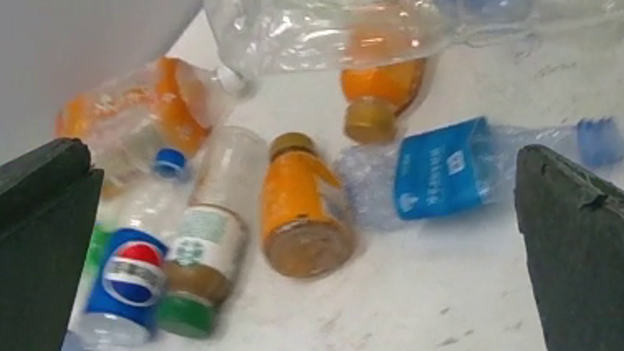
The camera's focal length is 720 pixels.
Operator: If the robot pushed the orange bottle near column 307, row 230 sideways toward the Pepsi bottle near column 126, row 288, would it push to the right or left, as seen by the camera?
Robot: left
Operator: If you cropped inward from the left edge of this photo, which would be cut off first, the orange bottle near column 307, row 230 or the Pepsi bottle near column 126, row 288?
Robot: the Pepsi bottle
